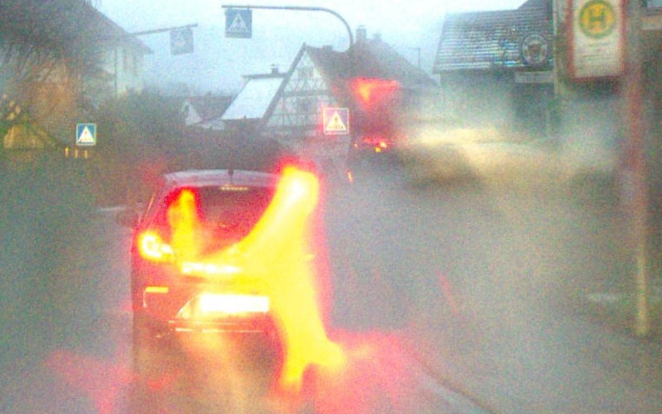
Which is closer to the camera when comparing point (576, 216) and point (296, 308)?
point (296, 308)

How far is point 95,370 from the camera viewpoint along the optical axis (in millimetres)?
9988

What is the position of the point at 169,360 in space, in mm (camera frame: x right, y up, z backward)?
(-1203, -1089, -9978)

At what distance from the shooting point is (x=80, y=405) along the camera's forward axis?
8646 millimetres

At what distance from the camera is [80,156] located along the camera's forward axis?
49731 millimetres

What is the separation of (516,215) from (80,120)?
2771 cm

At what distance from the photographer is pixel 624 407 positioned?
8761mm

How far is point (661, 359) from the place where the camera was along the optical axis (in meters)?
11.1

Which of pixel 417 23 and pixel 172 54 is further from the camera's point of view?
pixel 172 54

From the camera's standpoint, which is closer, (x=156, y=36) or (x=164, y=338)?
(x=164, y=338)

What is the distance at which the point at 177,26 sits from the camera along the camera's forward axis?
48063mm

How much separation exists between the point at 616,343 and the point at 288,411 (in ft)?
10.5

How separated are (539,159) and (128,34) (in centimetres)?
2733

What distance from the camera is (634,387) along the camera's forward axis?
30.8ft

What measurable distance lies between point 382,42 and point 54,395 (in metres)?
32.9

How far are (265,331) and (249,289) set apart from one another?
12.7 inches

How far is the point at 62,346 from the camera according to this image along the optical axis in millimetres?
11440

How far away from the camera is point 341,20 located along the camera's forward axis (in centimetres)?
4112

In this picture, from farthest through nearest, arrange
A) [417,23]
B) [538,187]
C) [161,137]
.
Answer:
[161,137] > [417,23] > [538,187]

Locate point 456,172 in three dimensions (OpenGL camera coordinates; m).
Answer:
(2.31, 0.60, -25.36)

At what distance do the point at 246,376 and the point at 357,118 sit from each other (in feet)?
104

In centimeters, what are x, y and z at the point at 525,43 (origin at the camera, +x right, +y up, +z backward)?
(503, 406, -3558)

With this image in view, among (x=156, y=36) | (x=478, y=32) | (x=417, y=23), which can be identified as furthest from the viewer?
(x=478, y=32)
